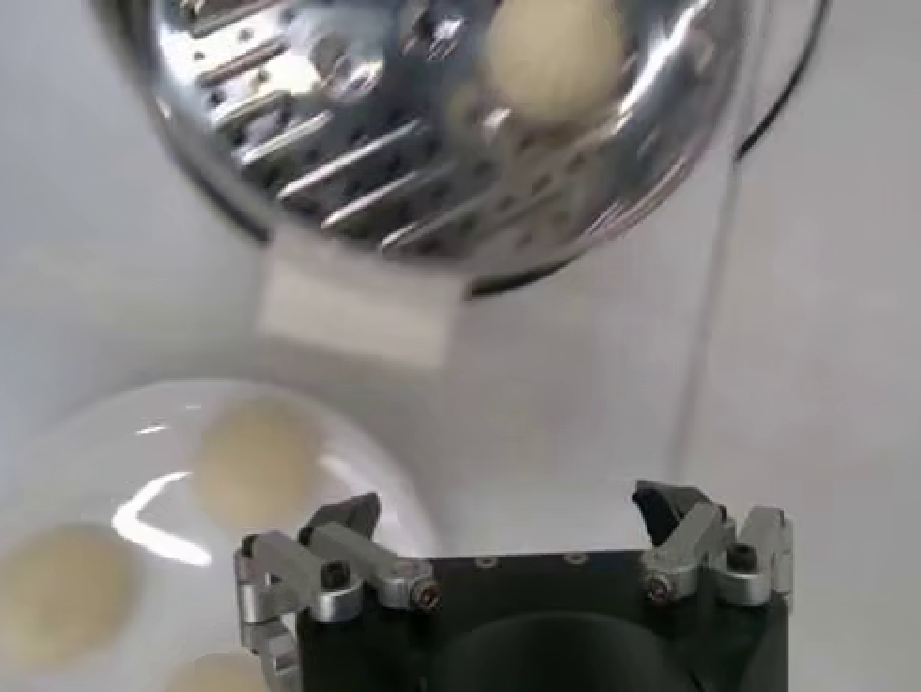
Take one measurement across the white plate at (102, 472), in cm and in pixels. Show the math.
Physical size ≈ 17.1 cm
Opposite edges: (87, 413), (207, 653)
Size in the image = √((207 − 87)² + (653 − 413)²) = 268 px
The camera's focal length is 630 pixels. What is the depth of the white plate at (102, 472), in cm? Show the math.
Distance = focal length × physical size ÷ size in the image = 630 × 17.1 ÷ 268 = 40.2 cm
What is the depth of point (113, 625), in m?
0.385
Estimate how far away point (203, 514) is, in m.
0.401
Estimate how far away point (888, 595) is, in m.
0.491
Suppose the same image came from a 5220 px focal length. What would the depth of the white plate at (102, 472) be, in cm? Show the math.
Distance = focal length × physical size ÷ size in the image = 5220 × 17.1 ÷ 268 = 333.1 cm
